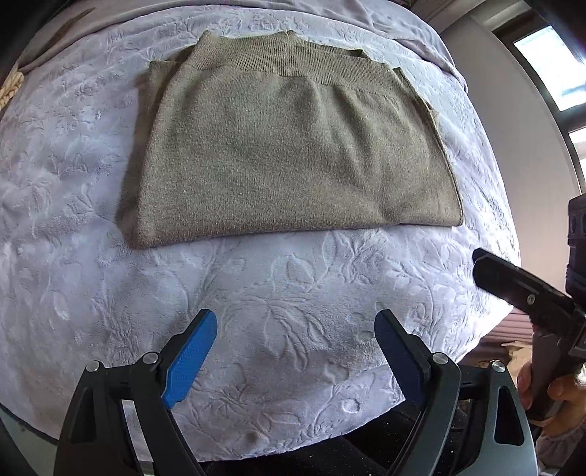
Q1. Quick one: the spot at column 412, row 382 nearer the lens than the spot at column 285, row 214?
A1. Yes

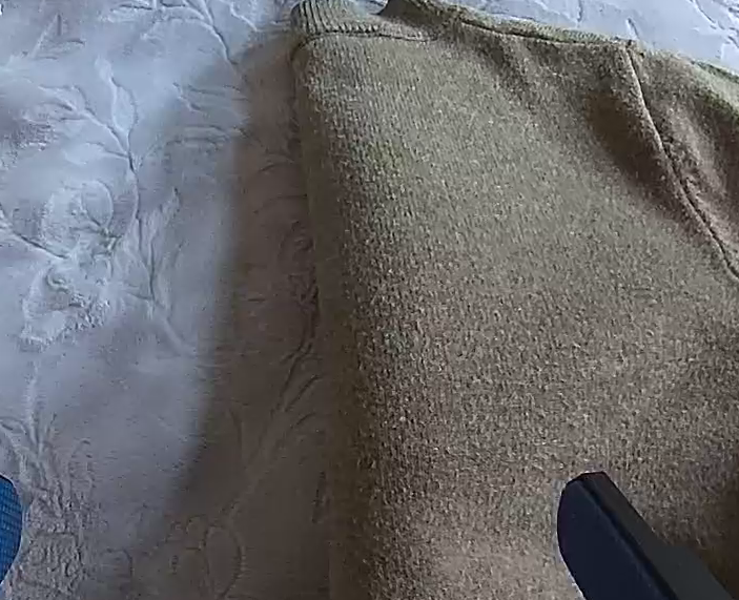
Q2. Quick one: the spot at column 161, row 75 nearer the lens than the spot at column 702, row 119?
A2. No

